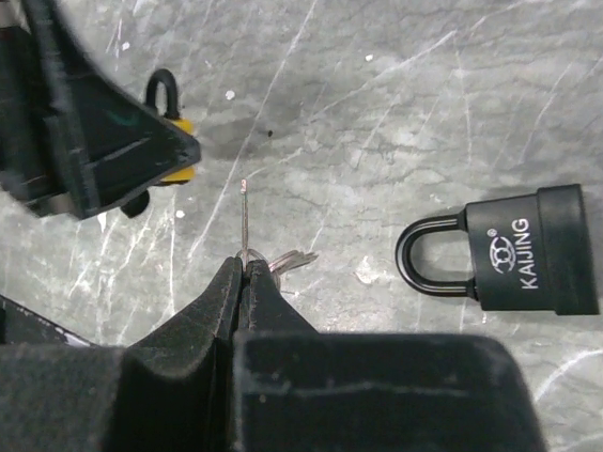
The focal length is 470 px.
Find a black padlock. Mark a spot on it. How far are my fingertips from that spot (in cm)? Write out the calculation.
Where the fingertips would meet: pixel (248, 267), depth ≈ 14.9 cm
Black padlock: pixel (532, 264), depth ≈ 20.3 cm
Forward = object depth - fingertip depth = 20.3 - 14.9 = 5.4 cm
Right of the fingertips ≈ 12.3 cm
Down from the fingertips ≈ 0.6 cm
Total distance = √(forward² + right² + down²) = √(5.4² + 12.3² + 0.6²) = 13.4 cm
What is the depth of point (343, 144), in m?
0.275
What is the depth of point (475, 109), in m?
0.236
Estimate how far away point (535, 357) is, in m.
0.228
